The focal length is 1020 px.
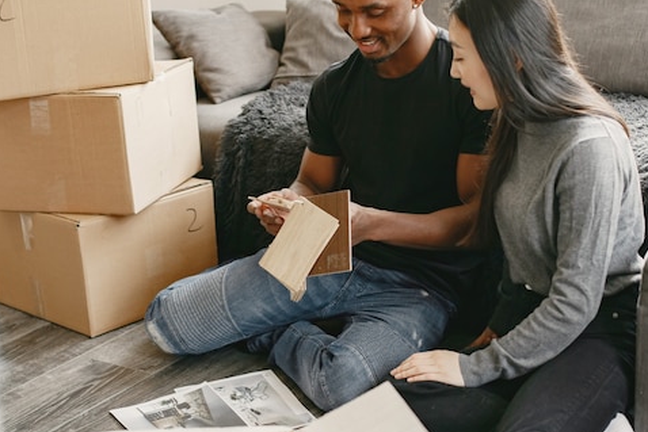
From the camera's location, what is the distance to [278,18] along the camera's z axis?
10.5ft

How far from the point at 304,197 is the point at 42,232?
719 mm

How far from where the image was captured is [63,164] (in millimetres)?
2242

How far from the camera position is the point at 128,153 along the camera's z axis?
7.17 ft

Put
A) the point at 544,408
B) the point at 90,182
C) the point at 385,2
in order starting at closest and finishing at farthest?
the point at 544,408 → the point at 385,2 → the point at 90,182

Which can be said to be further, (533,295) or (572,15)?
(572,15)

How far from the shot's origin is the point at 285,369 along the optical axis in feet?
6.72

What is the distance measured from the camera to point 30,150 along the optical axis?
2.25m

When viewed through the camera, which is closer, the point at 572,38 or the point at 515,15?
the point at 515,15

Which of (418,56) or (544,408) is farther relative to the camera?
(418,56)

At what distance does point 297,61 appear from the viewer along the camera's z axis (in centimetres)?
290

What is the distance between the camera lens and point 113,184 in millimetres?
2214

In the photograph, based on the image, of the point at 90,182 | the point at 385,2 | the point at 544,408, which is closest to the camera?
the point at 544,408

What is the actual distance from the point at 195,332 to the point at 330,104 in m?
0.55

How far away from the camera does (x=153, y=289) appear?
7.89 ft

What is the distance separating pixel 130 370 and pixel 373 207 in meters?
0.62

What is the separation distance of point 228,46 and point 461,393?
1559 millimetres

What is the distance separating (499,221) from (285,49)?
4.47ft

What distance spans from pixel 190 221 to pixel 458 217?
780mm

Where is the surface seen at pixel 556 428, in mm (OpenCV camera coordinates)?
(346, 317, 1511)

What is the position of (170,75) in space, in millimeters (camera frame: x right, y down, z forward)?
(-353, -323, 2332)

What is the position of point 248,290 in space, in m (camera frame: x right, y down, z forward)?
(-0.15, 0.15, 2.09)

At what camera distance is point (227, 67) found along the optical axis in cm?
288
